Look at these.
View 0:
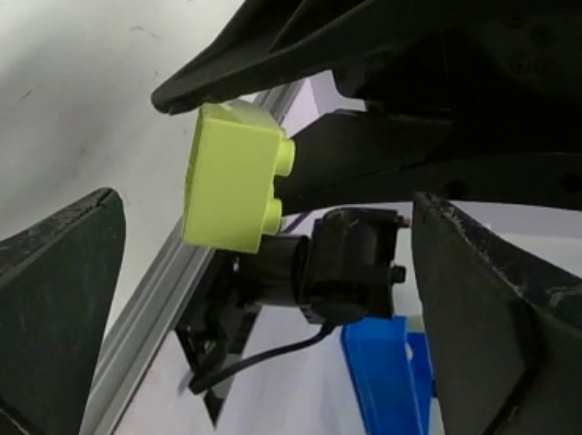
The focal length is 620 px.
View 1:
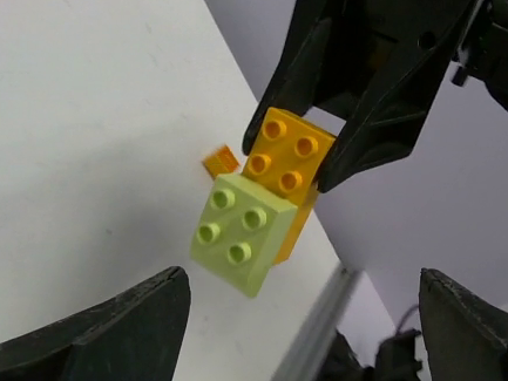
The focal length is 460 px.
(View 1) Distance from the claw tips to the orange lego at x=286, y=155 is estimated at 2.6 inches.
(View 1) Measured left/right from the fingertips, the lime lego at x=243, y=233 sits 1.0 inches left.
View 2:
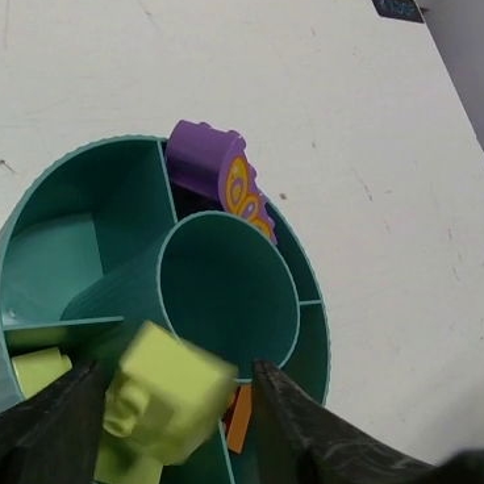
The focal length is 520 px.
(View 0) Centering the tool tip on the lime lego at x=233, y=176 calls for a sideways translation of 0.3 inches left.
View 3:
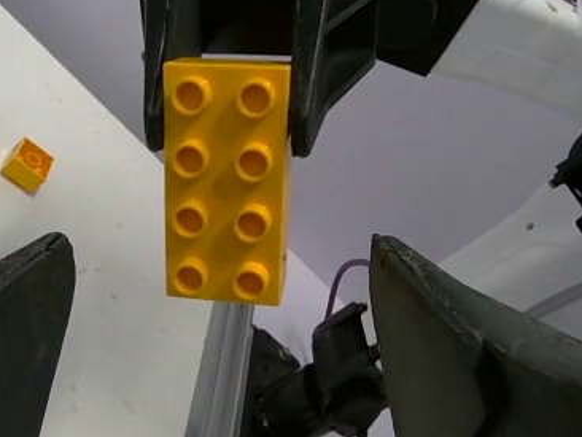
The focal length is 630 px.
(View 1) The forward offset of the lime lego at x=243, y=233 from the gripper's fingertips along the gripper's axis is 1.3 inches.
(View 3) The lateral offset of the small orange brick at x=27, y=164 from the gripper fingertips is 6.7 inches left.
